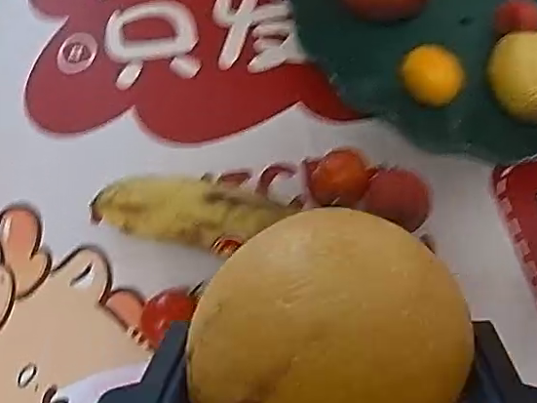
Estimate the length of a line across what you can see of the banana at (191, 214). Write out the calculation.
Real size ≈ 3.1 cm
Edge pixels: (185, 244), (199, 179)
Size in the image = √((199 − 185)² + (244 − 179)²) = 66 px
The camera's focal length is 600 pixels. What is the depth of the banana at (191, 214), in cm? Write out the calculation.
Depth = focal length × real size / size in the image = 600 × 3.1 / 66 = 28.2 cm
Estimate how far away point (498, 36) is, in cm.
38.7
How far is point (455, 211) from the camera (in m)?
0.323
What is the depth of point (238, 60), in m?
0.360
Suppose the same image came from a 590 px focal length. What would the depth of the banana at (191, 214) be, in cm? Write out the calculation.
Depth = focal length × real size / size in the image = 590 × 3.1 / 66 = 27.7 cm
